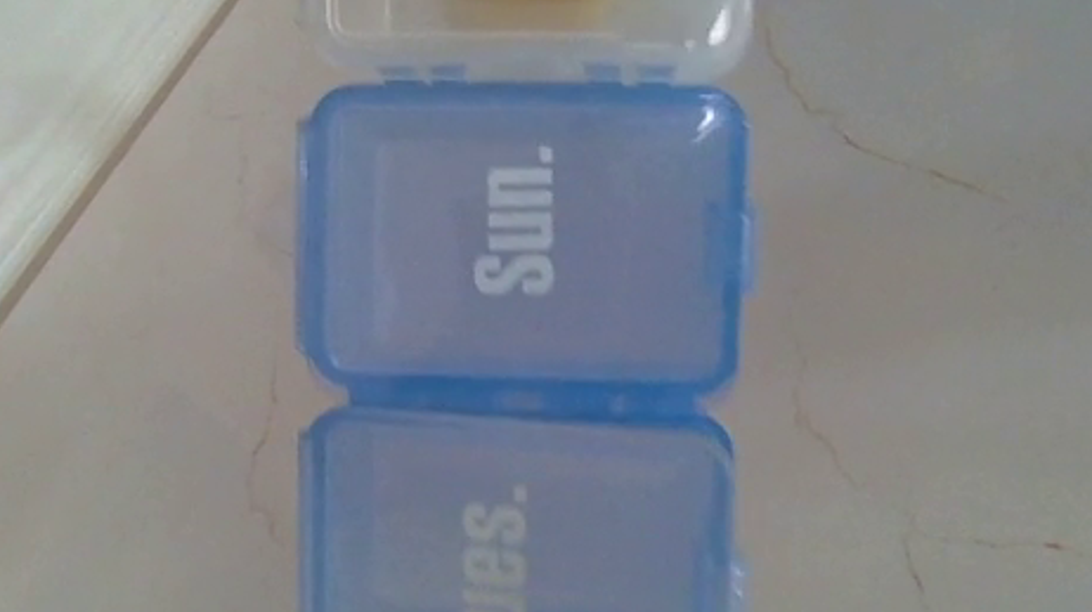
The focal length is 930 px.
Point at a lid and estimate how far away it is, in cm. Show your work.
Pixel: (504, 242)
Endpoints: (527, 86), (527, 391)
Apparent size = 391 - 86 = 305 px
Real size ~ 2.7 cm
Depth = focal length * real size / apparent size = 930 * 2.7 / 305 = 8.2 cm
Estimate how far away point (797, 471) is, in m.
0.277
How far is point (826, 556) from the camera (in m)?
0.259
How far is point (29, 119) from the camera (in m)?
0.541
